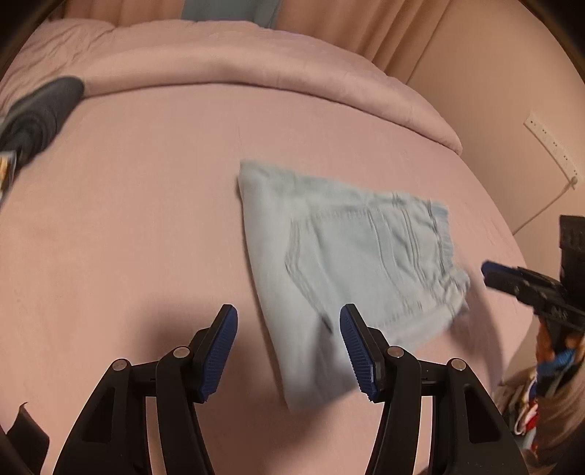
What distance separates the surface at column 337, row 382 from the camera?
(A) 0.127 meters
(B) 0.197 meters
(A)
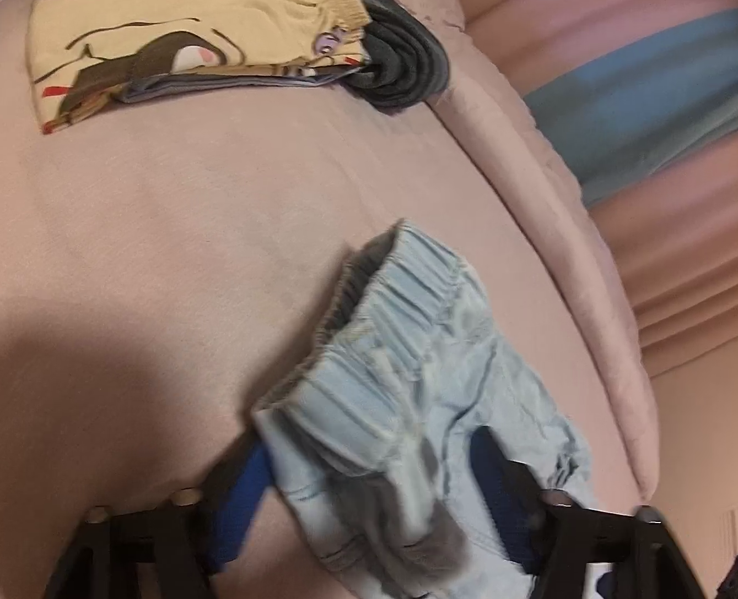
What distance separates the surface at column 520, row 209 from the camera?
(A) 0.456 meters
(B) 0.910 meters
(A)
